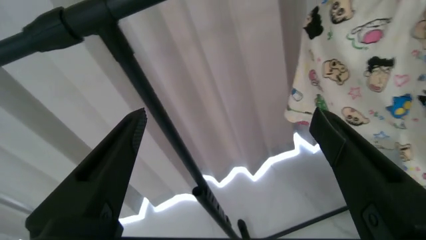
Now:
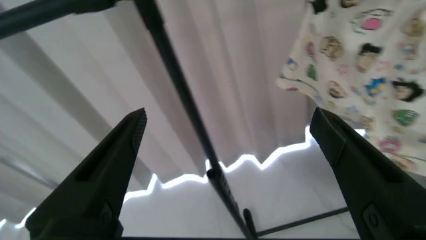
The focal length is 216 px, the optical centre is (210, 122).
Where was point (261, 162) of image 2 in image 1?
[253, 173]
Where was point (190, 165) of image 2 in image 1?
[183, 184]
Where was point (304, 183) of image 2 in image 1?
[298, 190]
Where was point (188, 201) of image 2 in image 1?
[182, 221]
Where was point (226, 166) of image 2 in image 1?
[219, 181]
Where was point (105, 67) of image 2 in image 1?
[86, 94]
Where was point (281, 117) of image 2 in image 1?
[268, 127]
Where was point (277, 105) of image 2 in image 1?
[262, 116]
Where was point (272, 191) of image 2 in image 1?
[267, 201]
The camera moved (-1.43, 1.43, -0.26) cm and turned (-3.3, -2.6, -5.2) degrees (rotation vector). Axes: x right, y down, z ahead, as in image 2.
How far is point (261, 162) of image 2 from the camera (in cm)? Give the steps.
Same point in image 1: (253, 173)
Lens distortion: small
Corrected for the turn = (253, 173) rotated by (3.3, 2.6, 5.2) degrees = (258, 165)
Disparity in x = 258 - 261 = -3 px, too small to triangulate
Depth by eye ~ 122.3 cm
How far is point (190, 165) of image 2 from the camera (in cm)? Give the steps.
Same point in image 1: (183, 184)
Lens distortion: small
Corrected for the turn = (183, 184) rotated by (3.3, 2.6, 5.2) degrees = (188, 168)
Disparity in y = 168 - 165 = 3 px, too small to triangulate
Depth by eye ~ 119.9 cm
